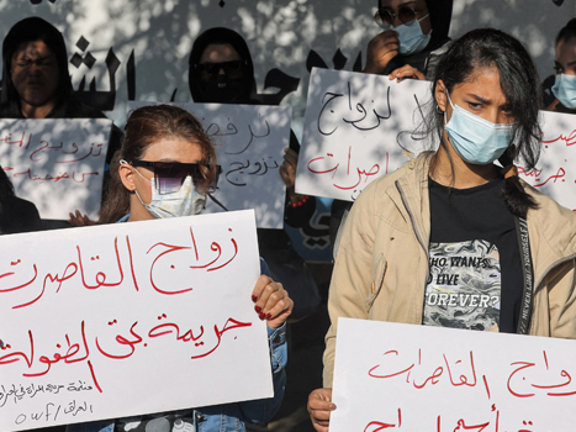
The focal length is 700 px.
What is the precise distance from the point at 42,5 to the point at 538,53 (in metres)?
4.40

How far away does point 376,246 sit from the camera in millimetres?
2127

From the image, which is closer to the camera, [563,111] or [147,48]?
[563,111]

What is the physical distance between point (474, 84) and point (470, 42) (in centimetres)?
13

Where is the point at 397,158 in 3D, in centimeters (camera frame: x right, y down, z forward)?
(62, -33, 398)

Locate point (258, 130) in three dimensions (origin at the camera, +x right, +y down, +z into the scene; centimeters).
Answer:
(-19, -55, 451)

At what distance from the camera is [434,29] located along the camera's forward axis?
4760 mm

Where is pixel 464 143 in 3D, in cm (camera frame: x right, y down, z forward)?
(54, -22, 214)

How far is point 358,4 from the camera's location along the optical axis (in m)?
6.20

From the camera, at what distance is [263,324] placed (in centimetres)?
212

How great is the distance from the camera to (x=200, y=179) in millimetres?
2330

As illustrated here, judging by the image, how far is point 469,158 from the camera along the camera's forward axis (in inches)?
84.6

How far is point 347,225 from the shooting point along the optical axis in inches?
88.5

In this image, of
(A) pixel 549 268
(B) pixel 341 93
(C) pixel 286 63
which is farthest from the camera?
(C) pixel 286 63

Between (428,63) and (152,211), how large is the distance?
7.13 feet

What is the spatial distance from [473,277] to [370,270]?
12.2 inches

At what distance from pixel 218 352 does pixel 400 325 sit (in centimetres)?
55

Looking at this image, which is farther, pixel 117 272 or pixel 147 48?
pixel 147 48

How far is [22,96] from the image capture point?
4734 millimetres

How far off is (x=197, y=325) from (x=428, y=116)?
1120 millimetres

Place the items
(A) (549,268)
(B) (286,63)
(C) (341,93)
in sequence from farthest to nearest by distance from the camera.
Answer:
1. (B) (286,63)
2. (C) (341,93)
3. (A) (549,268)

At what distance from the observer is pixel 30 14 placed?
20.6ft

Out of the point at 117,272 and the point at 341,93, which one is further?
the point at 341,93
